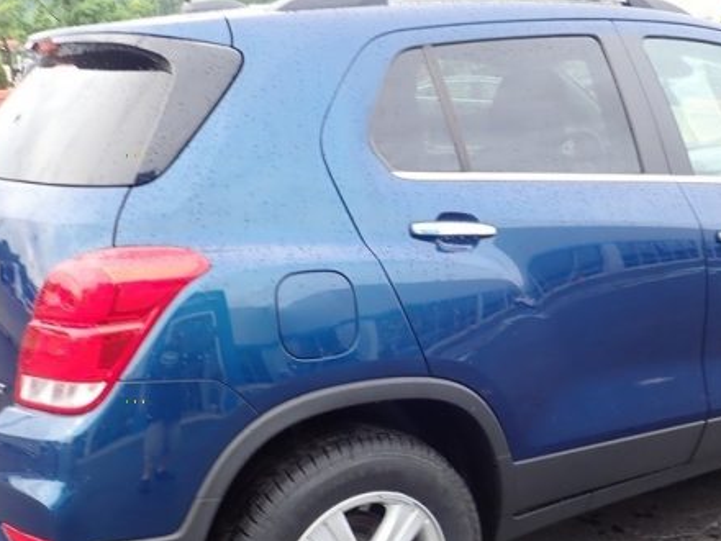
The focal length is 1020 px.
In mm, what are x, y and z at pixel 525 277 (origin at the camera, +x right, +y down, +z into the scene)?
(451, 20, 2775)

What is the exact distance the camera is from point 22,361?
2.45 metres

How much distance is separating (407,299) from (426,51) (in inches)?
28.9

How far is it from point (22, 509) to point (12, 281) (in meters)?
0.53

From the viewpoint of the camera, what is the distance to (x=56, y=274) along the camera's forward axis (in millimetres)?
2383

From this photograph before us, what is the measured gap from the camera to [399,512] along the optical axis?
2688mm

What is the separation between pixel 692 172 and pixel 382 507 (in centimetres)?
147

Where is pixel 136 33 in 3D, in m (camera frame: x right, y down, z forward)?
(-0.58, -0.62, 2.79)

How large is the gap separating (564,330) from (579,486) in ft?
1.72

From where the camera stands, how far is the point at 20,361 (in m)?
2.46

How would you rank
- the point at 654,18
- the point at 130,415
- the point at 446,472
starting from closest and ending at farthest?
the point at 130,415 → the point at 446,472 → the point at 654,18

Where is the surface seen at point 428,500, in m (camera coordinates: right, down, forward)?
(0.18, 0.62, 2.71)

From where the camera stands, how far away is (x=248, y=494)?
2.56 metres

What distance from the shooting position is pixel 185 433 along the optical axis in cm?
237

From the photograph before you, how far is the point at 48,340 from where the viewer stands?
93.9 inches

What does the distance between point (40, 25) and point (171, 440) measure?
90.5ft

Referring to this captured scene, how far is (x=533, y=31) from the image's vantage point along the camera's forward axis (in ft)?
10.1

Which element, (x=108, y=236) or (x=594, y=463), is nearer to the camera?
(x=108, y=236)

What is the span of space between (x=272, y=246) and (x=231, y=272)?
12 centimetres

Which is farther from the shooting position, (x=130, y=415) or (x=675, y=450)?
(x=675, y=450)

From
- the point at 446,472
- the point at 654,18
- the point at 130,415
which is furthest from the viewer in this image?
the point at 654,18

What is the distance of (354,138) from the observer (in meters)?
2.66

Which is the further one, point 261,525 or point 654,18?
point 654,18
